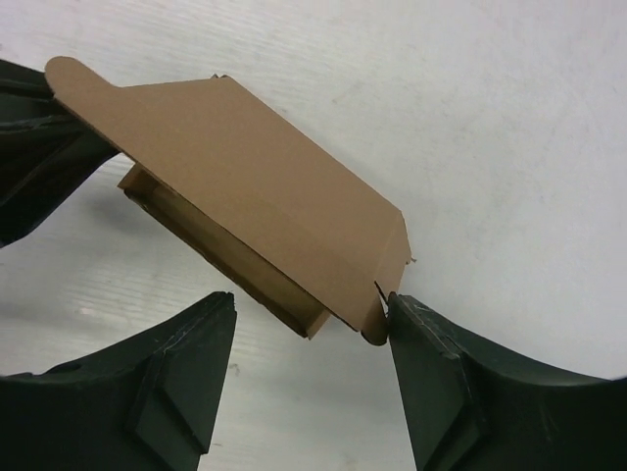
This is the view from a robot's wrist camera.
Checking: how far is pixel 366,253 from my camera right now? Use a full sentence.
Pixel 366,253 lies at roughly 16.4 centimetres from the camera.
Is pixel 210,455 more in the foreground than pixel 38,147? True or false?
false
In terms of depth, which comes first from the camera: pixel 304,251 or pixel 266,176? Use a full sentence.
Of pixel 266,176 and pixel 304,251, the one nearer the lens is pixel 304,251.
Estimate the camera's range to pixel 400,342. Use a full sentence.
The estimated depth of pixel 400,342 from the camera is 12.7 centimetres.
